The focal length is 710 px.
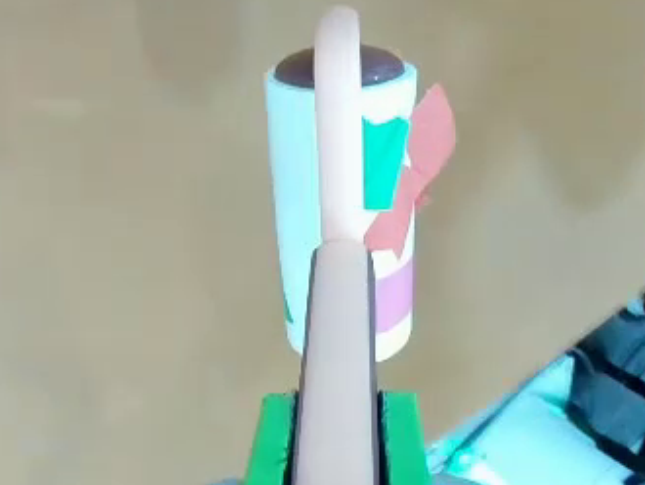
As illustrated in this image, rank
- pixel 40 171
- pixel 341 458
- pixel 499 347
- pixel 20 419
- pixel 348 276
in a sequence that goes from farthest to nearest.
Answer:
pixel 499 347 → pixel 20 419 → pixel 40 171 → pixel 348 276 → pixel 341 458

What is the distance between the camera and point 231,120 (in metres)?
0.364

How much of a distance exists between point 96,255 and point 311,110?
0.203 meters

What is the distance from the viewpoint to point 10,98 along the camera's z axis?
29.0 centimetres

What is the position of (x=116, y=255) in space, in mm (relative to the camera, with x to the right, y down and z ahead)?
(-105, 6, 352)

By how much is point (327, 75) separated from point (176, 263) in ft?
0.764

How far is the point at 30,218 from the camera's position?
31.6cm

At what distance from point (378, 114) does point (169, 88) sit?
182mm

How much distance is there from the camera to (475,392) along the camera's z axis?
60.5 centimetres

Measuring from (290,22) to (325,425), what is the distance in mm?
278

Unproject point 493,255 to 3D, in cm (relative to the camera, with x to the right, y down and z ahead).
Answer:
(13.4, 1.0, 54.6)

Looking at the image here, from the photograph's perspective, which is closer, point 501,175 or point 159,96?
point 159,96

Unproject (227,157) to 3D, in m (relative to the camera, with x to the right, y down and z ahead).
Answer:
(-0.050, -0.045, 0.370)

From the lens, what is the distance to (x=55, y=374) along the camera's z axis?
354 mm

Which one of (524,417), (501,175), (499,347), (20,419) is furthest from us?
(524,417)

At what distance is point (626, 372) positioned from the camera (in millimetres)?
2409

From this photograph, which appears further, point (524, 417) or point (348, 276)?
point (524, 417)

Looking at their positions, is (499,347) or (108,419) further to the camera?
(499,347)

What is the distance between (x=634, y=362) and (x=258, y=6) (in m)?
2.446

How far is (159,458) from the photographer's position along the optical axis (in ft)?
1.373

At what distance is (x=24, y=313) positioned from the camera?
0.332 m

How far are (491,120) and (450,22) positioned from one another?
3.43 inches

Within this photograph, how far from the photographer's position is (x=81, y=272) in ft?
1.126
